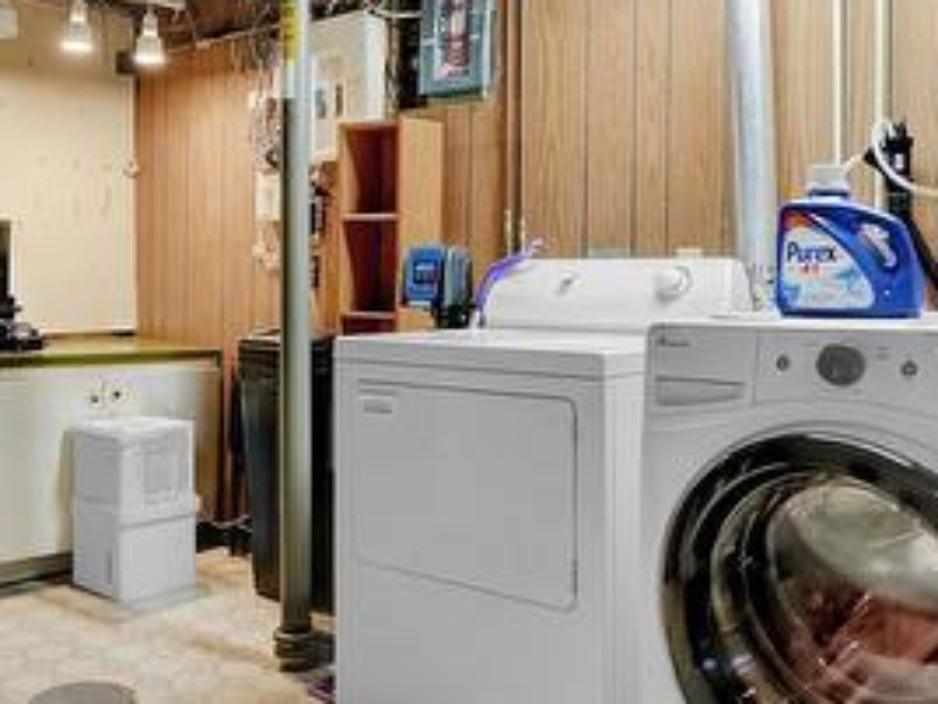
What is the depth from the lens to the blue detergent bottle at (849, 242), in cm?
190.9
